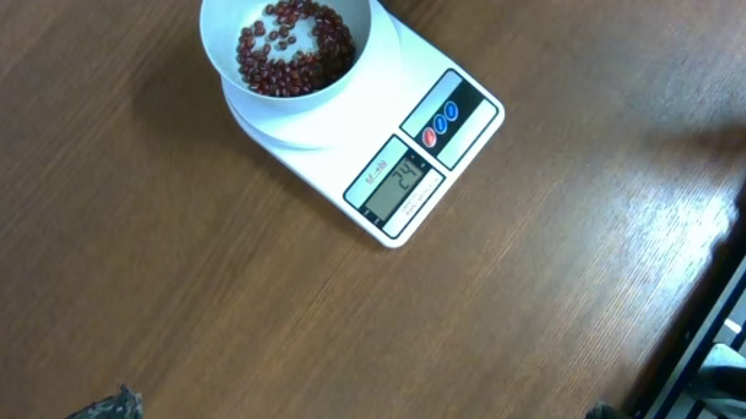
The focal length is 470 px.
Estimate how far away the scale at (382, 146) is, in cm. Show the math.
True size ≈ 15.3 cm
Opposite edges: (300, 178), (416, 35)
Size in pixels = √((416 - 300)² + (178 - 35)²) = 184 px
Depth = focal length × true size / size in pixels = 470 × 15.3 / 184 = 39.1 cm
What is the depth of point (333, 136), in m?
0.366
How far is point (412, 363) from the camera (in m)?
0.378
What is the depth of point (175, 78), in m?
0.409
